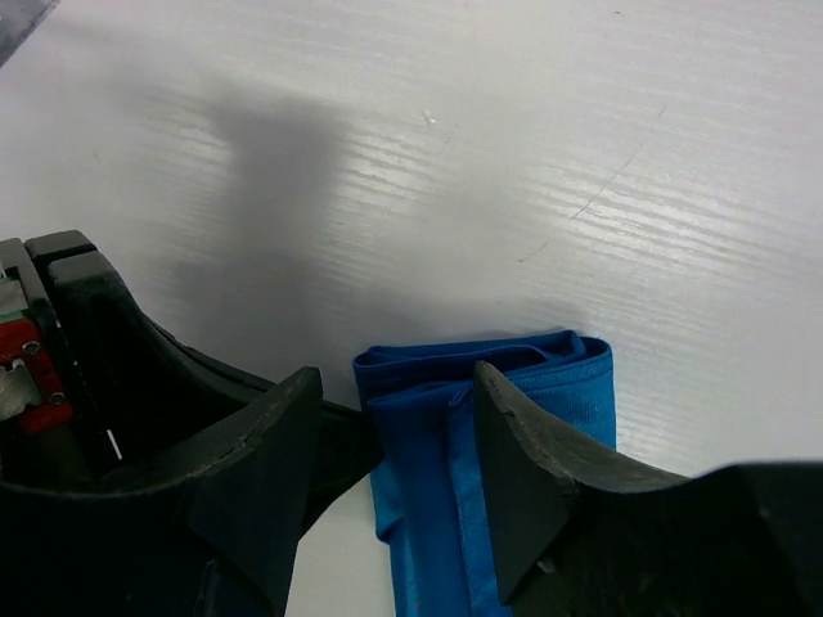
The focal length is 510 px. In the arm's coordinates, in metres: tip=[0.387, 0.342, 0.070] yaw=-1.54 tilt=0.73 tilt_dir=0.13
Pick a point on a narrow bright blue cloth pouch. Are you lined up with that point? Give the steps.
Narrow bright blue cloth pouch: at (416, 388)
Where the gripper would land if lowered vertically: (406, 355)
Error right in the picture ~ 0.004 m
Error up in the picture ~ -0.011 m
Picture right, in the arm's axes = (cos(yaw), sin(yaw)) = (cos(-1.54), sin(-1.54)) = (0.031, -1.000)
Picture up, in the arm's axes = (-sin(yaw), cos(yaw)) = (1.000, 0.031)
Move = error right * picture right + error up * picture up = 0.004 * (0.031, -1.000) + (-0.011) * (1.000, 0.031) = (-0.011, -0.004) m
Goal = tip + move = (0.387, 0.342) + (-0.011, -0.004) = (0.376, 0.338) m
Distance to move = sqrt((-0.011)**2 + (-0.004)**2) = 0.012 m
Lined up (within 0.02 m)? 0.012 < 0.02, so yes
